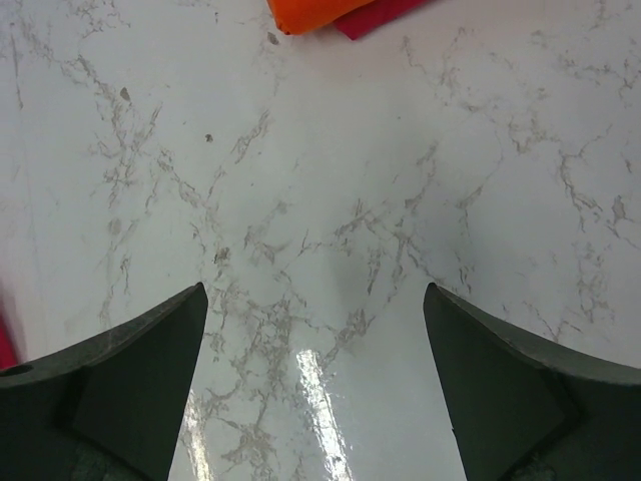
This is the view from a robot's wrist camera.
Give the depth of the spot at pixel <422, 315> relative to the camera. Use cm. 20.3 cm
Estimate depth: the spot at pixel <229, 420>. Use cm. 23.0 cm
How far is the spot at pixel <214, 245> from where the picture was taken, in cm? 25.3 cm
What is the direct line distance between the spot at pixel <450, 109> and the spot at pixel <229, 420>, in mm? 219 mm
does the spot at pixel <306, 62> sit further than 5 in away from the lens Yes
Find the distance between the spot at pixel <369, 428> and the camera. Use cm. 20.3 cm
